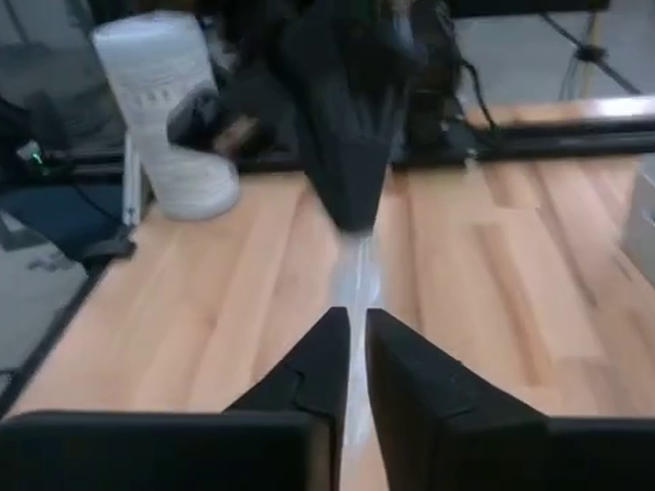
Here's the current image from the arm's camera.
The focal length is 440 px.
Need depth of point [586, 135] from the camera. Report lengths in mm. 573 millimeters
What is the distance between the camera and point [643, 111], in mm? 627 millimeters
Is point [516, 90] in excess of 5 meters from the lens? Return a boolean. false
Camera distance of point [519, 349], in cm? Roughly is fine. 35 centimeters
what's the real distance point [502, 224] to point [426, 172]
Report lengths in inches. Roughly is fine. 5 inches
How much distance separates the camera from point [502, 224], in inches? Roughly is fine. 19 inches
